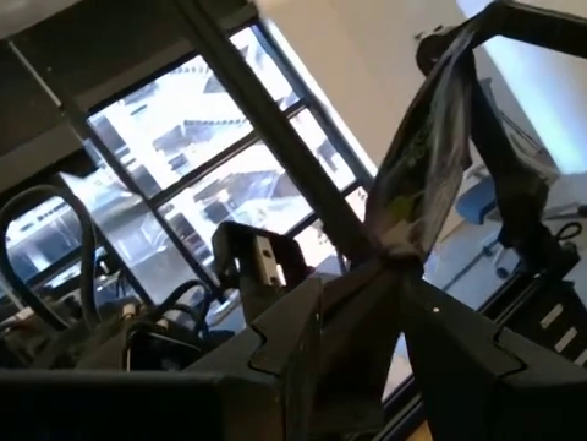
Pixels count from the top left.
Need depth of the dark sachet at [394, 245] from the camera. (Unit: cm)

Around 14.1 cm.

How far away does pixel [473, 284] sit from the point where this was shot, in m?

About 2.268 m from the camera.

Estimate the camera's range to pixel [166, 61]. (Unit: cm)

Somewhere near 295.0 cm.

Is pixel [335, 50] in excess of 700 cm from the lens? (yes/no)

No.

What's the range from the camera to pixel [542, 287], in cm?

54.4 cm, roughly.

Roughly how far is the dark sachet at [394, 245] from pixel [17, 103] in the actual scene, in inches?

Close to 132.4 in.

